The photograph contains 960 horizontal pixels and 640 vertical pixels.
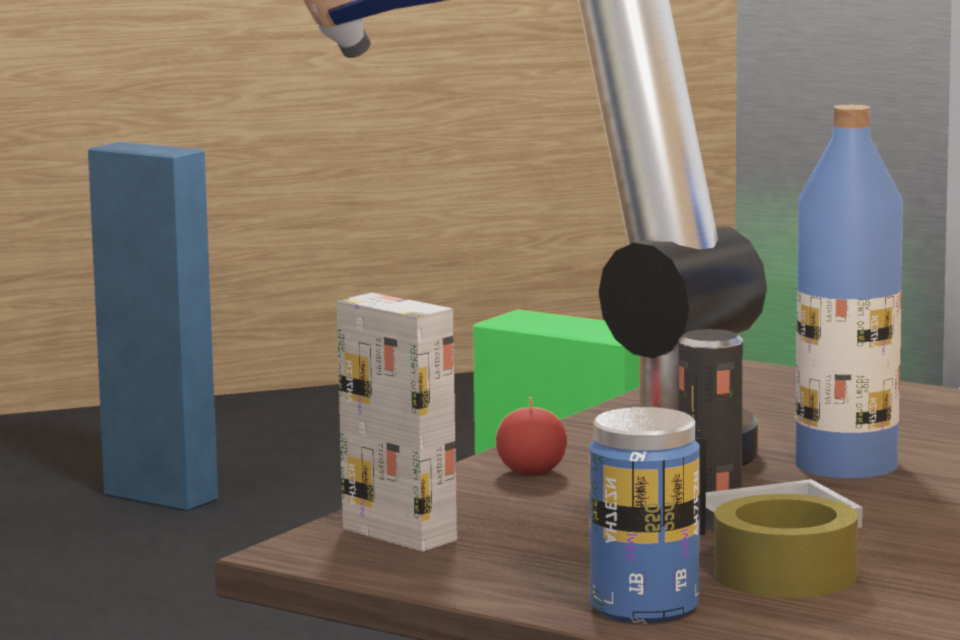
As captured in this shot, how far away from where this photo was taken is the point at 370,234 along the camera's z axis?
5.734 m

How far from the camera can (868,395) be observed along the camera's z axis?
221.9cm

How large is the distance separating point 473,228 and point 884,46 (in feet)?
4.895

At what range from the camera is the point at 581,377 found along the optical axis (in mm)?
4412

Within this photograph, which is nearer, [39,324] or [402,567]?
[402,567]

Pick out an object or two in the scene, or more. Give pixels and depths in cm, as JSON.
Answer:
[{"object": "jar", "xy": [644, 515], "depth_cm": 185.3}]

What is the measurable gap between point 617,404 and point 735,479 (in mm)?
325

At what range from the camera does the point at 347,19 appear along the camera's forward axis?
2.497 meters

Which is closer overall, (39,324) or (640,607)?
(640,607)

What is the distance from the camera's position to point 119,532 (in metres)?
4.720

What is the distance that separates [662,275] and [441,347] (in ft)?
0.891

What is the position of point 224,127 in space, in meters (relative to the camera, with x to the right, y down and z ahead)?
(-0.543, -0.409, 5.586)

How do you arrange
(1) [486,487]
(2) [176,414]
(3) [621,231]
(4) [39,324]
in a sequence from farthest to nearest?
1. (3) [621,231]
2. (4) [39,324]
3. (2) [176,414]
4. (1) [486,487]

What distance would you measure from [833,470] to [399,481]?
40.7 cm

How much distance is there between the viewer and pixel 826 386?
87.50 inches

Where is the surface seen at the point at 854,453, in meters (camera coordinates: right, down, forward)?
(0.318, 0.113, 2.229)

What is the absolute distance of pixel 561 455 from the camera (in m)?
2.246

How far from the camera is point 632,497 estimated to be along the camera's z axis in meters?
1.852
